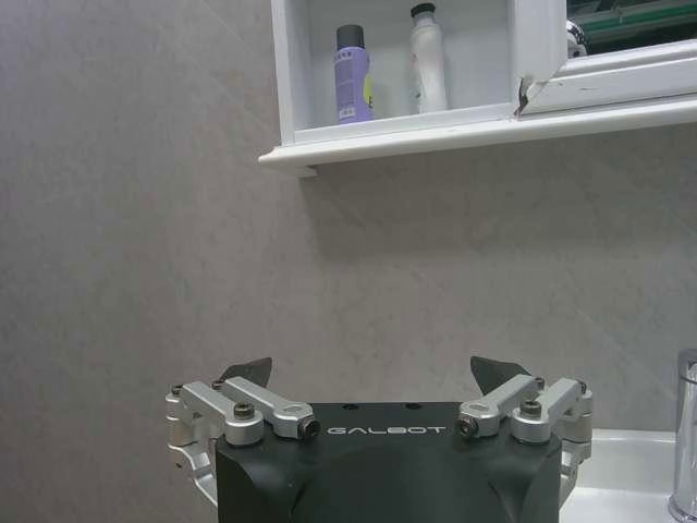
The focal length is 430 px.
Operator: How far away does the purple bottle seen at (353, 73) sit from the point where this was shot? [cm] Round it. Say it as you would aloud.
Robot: Fifty centimetres.
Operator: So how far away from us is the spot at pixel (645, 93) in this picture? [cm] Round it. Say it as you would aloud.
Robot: Forty centimetres.
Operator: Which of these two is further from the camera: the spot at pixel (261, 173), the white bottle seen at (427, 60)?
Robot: The spot at pixel (261, 173).
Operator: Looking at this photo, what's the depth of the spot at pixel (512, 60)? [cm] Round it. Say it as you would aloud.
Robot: Forty-eight centimetres.
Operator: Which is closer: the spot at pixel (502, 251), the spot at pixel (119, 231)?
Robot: The spot at pixel (502, 251).
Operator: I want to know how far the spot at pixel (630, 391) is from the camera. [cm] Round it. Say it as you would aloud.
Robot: Fifty-three centimetres.
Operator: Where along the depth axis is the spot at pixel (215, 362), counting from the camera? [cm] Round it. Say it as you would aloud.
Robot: Sixty-eight centimetres.
